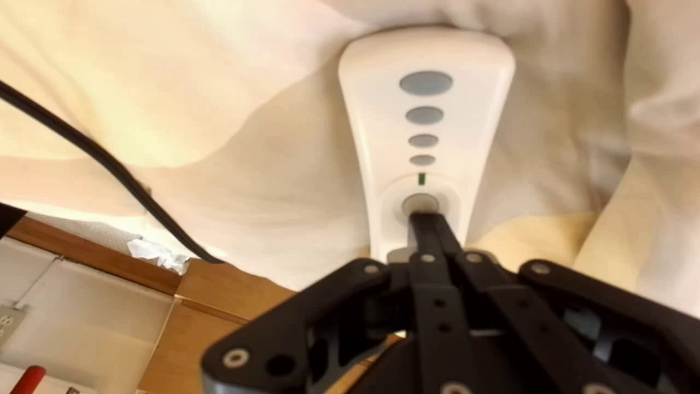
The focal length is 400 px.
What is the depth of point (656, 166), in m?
0.14
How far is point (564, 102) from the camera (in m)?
0.14
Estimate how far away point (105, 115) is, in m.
0.14
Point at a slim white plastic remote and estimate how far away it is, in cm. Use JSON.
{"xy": [426, 75], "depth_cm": 11.8}
